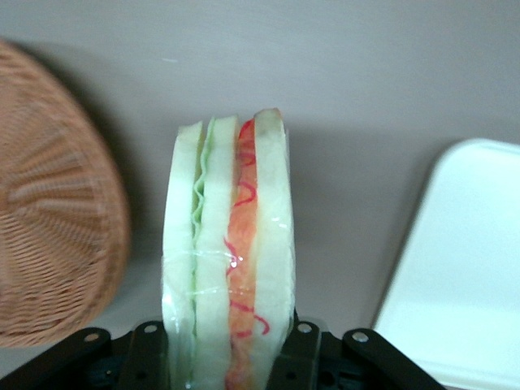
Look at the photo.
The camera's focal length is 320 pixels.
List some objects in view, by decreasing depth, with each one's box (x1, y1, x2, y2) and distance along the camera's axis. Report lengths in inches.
- white plastic tray: [375, 140, 520, 390], 12.8 in
- brown wicker basket: [0, 41, 129, 347], 12.0 in

